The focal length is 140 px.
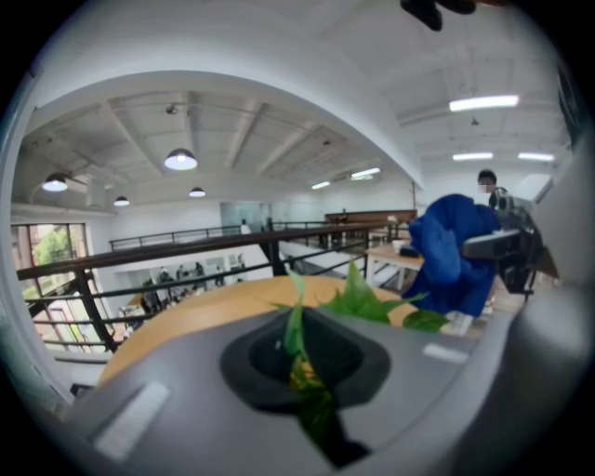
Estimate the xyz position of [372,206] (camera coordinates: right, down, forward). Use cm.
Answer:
(335.1, -143.7, 584.8)

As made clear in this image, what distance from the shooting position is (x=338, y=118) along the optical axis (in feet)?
3.847

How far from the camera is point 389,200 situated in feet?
17.287

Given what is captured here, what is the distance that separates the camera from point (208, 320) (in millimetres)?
413

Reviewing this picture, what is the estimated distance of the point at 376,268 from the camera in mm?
2119

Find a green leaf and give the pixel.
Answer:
[300,359]

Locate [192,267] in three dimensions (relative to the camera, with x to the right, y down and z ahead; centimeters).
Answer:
(-485.3, 133.1, 548.0)

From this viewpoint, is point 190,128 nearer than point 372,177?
Yes

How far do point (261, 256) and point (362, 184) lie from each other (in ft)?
18.013

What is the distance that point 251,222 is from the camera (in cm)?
673.4

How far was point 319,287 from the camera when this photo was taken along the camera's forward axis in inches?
25.03

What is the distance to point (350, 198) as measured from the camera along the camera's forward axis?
658.0 centimetres

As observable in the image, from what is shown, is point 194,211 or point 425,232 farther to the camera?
point 194,211

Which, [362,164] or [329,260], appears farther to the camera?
[362,164]

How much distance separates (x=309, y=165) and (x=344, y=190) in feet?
7.741

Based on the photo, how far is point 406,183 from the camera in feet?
15.148

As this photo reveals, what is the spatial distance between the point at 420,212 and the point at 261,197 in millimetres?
6914

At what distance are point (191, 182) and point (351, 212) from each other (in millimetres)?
7322
